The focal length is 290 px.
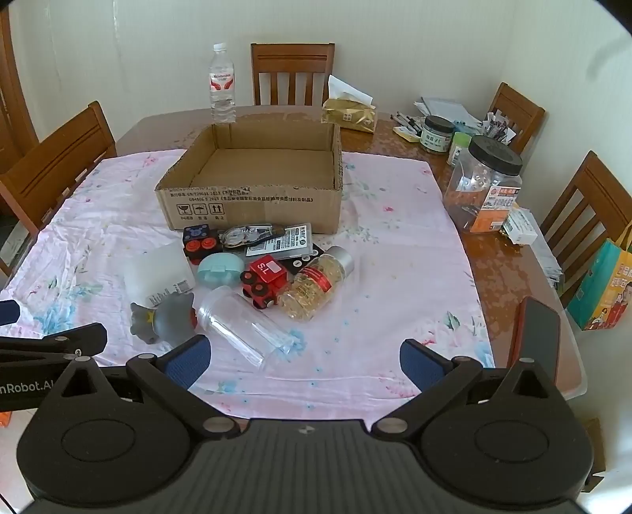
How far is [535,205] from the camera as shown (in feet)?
3.277

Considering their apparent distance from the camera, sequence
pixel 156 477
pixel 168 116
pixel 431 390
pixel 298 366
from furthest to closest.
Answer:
pixel 168 116
pixel 298 366
pixel 431 390
pixel 156 477

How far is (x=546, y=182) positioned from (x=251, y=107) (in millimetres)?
1196

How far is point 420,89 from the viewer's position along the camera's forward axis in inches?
48.21

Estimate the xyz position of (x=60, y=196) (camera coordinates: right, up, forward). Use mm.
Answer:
(-620, 190, 531)

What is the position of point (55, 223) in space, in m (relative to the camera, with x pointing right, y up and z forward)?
(-0.490, 0.094, 0.415)

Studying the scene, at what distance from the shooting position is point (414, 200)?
47.5cm

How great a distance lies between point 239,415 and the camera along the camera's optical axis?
0.253 m

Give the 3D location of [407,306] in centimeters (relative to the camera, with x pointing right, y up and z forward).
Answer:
(12.2, -4.2, 33.7)

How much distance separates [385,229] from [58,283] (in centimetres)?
51.4

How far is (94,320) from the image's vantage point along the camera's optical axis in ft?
1.001

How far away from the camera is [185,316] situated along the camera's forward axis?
28.1cm

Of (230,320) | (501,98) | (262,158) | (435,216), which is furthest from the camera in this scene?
(501,98)

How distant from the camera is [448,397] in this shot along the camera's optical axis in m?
0.065

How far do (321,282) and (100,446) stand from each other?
273 millimetres

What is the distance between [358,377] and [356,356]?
0.97 inches

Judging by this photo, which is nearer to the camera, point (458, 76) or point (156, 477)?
point (156, 477)

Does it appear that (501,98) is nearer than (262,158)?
No

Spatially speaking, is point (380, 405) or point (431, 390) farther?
point (380, 405)

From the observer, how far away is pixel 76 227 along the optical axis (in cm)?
41.2

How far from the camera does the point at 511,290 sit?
35.7 centimetres

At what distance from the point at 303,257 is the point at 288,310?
0.083 meters

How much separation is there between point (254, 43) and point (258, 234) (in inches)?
47.92
